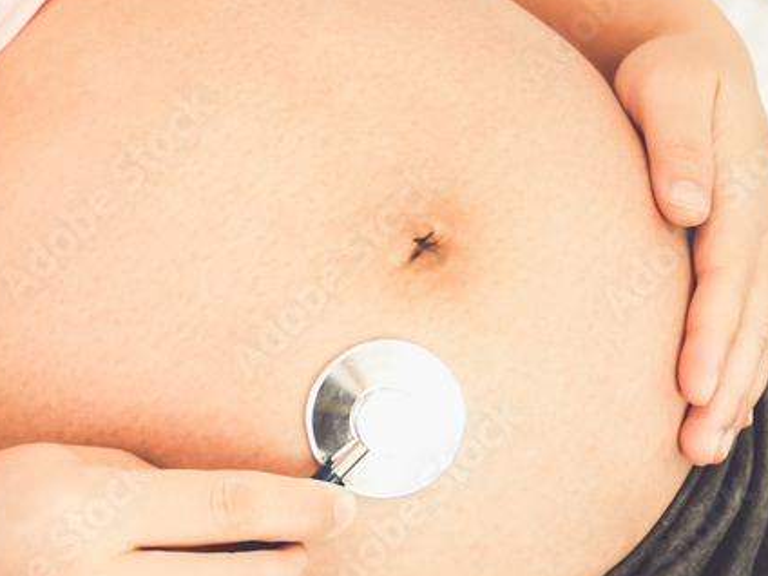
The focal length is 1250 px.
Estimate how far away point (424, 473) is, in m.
0.316
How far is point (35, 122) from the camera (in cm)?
33.9
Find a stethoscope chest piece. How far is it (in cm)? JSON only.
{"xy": [384, 419], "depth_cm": 31.4}
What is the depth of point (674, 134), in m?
0.368
